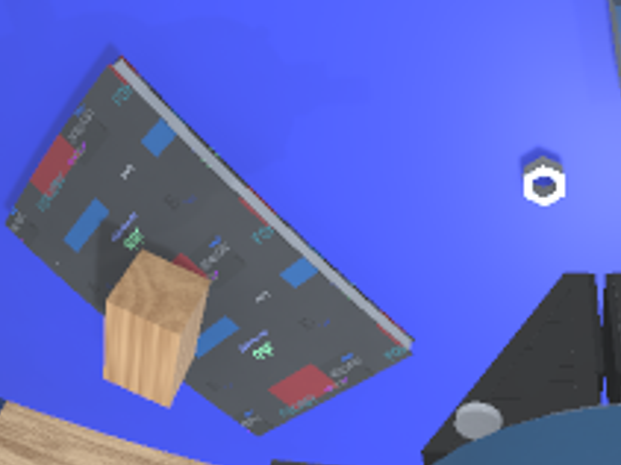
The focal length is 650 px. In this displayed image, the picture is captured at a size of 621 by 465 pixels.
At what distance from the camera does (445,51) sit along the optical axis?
0.911 ft

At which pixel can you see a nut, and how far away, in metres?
(543, 192), 0.296 metres

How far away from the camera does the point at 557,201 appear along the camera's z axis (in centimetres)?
30.3

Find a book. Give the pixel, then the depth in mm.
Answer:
(213, 231), 361 mm

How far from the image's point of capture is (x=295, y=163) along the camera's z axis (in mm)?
335

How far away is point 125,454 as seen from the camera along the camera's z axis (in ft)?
2.134

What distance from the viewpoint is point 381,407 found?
0.431m
